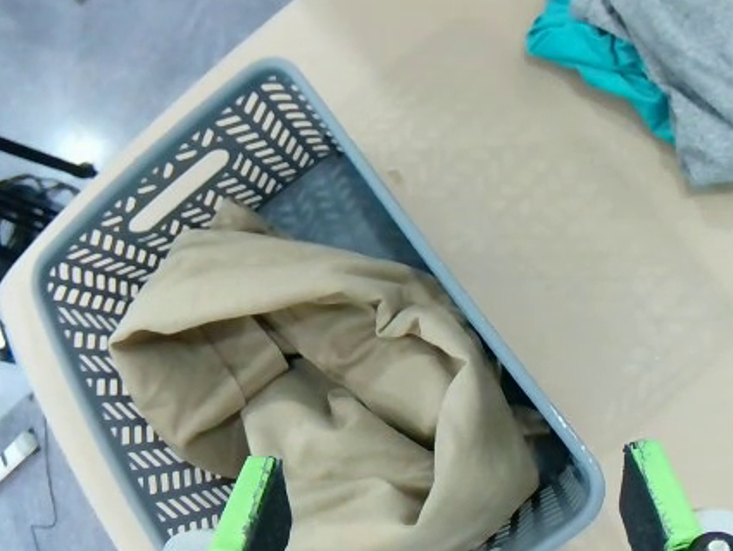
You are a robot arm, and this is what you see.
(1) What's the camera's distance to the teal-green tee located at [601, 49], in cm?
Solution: Around 37.7 centimeters.
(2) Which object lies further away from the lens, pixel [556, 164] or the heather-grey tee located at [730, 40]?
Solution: Looks like pixel [556, 164].
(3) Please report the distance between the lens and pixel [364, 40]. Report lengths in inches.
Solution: Somewhere near 18.5 inches.
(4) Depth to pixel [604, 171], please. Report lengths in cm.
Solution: Approximately 40.0 centimeters.
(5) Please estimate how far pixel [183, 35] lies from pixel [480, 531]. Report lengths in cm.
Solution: 161.6 centimeters
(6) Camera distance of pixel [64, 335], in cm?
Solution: About 36.7 centimeters.
